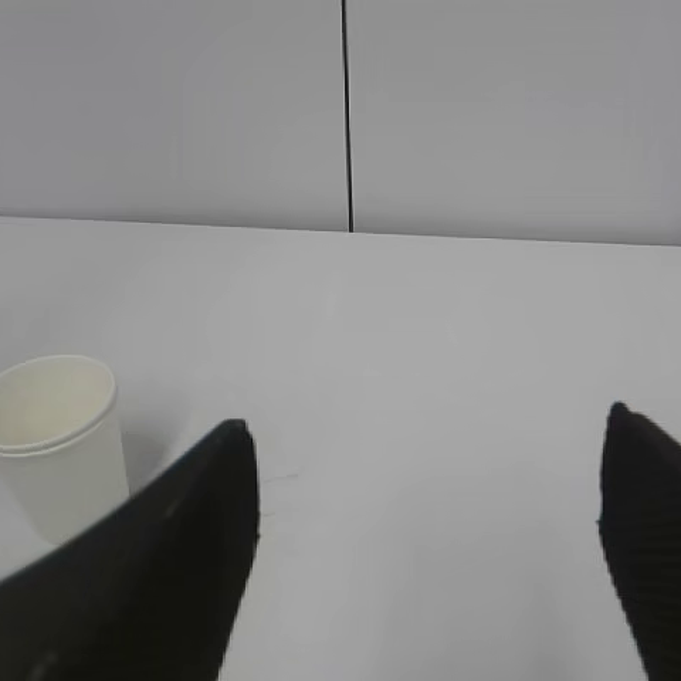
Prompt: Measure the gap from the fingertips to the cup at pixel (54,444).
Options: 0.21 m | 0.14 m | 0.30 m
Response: 0.30 m

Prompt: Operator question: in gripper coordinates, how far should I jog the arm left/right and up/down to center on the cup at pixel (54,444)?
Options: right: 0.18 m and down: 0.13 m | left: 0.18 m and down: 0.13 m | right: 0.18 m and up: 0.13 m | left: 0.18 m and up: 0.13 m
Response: left: 0.18 m and down: 0.13 m

